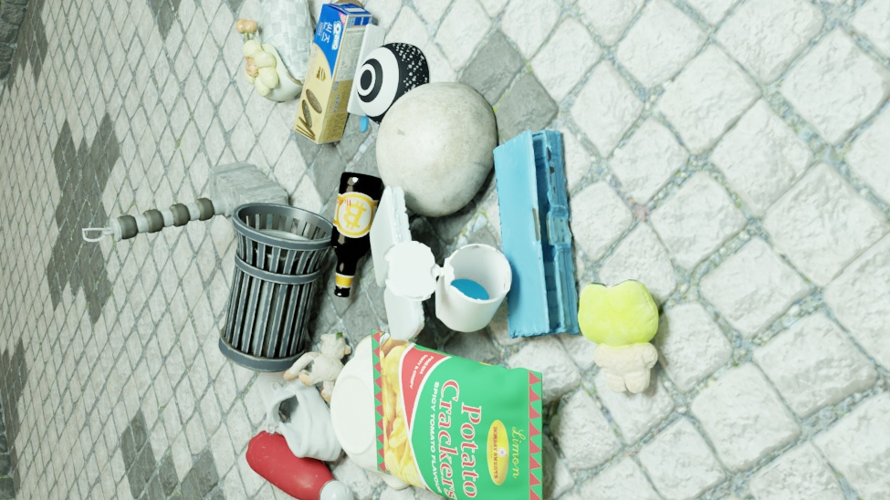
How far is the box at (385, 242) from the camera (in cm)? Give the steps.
Edge pixels: (389, 186), (414, 339)
Real size ≈ 20.3 cm
Size in the image = √((414 - 389)² + (339 - 186)²) = 155 px
Focal length ≈ 840 px
Depth = focal length · real size / size in the image = 840 · 20.3 / 155 = 110.0 cm
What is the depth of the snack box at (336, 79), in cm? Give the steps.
Edge pixels: (350, 0), (316, 143)
Real size ≈ 22.4 cm
Size in the image = √((350 - 316)² + (143 - 0)²) = 147 px
Depth = focal length · real size / size in the image = 840 · 22.4 / 147 = 128.0 cm
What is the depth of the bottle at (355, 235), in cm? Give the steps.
Edge pixels: (363, 173), (340, 297)
Real size ≈ 18.3 cm
Size in the image = √((363 - 340)² + (297 - 173)²) = 126 px
Depth = focal length · real size / size in the image = 840 · 18.3 / 126 = 122.0 cm
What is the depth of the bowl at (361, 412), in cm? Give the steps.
Edge pixels: (361, 339), (398, 489)
Real size ≈ 21.6 cm
Size in the image = √((398 - 361)² + (489 - 339)²) = 154 px
Depth = focal length · real size / size in the image = 840 · 21.6 / 154 = 117.8 cm
